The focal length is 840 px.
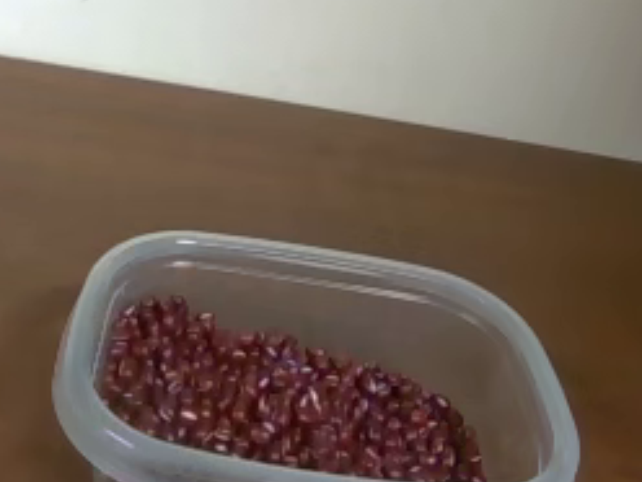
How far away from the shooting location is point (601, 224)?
566 mm

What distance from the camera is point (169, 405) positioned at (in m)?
0.264

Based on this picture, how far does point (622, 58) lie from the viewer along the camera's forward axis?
62.1cm

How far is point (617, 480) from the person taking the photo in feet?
1.203

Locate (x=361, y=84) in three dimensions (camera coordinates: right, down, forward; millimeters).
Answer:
(29, -116, 620)

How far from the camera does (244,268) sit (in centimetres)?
31.8

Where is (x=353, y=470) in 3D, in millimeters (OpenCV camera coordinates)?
(9, 69, 262)

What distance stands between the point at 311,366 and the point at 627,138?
442 mm

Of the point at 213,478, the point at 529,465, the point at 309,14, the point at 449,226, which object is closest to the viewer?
the point at 213,478

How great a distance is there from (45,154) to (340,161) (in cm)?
19.2

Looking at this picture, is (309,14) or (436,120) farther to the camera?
(436,120)

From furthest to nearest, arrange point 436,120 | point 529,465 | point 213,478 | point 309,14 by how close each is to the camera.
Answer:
point 436,120
point 309,14
point 529,465
point 213,478

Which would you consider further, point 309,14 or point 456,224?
point 309,14

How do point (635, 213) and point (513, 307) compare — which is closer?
point (513, 307)

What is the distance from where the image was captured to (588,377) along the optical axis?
423 mm

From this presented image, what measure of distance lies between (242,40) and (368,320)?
32.9 centimetres

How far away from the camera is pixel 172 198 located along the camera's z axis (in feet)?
1.565

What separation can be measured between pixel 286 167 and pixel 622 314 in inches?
8.48

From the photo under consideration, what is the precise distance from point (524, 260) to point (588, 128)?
19.4cm

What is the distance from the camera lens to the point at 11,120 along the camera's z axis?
0.514 meters

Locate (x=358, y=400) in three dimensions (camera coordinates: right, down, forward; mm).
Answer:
(12, 55, 299)

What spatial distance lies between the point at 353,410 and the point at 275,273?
0.061 m

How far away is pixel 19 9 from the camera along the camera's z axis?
22.61 inches
